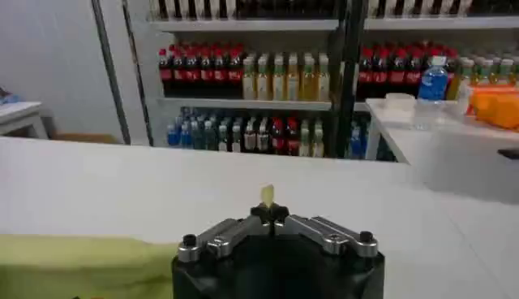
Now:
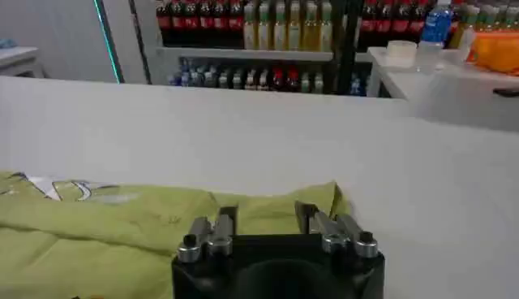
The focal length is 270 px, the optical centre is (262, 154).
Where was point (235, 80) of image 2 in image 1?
[235, 128]
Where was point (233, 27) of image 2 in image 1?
[232, 79]
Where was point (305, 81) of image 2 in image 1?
[304, 129]
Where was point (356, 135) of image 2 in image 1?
[354, 211]
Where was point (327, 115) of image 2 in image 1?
[323, 185]
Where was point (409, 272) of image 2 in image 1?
out of view
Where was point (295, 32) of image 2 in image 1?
[294, 84]
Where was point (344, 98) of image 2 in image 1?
[341, 162]
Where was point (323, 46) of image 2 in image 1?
[322, 96]
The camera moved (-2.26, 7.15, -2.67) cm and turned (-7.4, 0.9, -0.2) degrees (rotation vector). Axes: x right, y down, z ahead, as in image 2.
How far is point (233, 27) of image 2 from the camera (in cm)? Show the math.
Same point in image 1: (232, 79)
Lens distortion: small
Without the rotation = (232, 79) rotated by (7.4, -0.9, 0.2) degrees = (227, 40)
Disparity in y = 40 - 27 = 13 px
Pixels from centre = 40 - 154 = -114 px
Depth = (focal length * move down - pixels from centre * move ahead) / disparity = (270 * 7.15 - (-114) * (-2.67)) / 13 = (1930.5 - 304.38) / 13 = 1626.12 / 13 = 125.1 cm
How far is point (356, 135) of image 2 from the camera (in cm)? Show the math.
Same point in image 1: (354, 211)
Lens distortion: small
Without the rotation = (354, 211) rotated by (7.4, -0.9, 0.2) degrees = (347, 175)
Disparity in y = 175 - 135 = 40 px
Pixels from centre = 175 - 154 = 21 px
Depth = (focal length * move down - pixels from centre * move ahead) / disparity = (270 * 7.15 - 21 * (-2.67)) / 40 = (1930.5 - (-56.07)) / 40 = 1986.57 / 40 = 49.7 cm
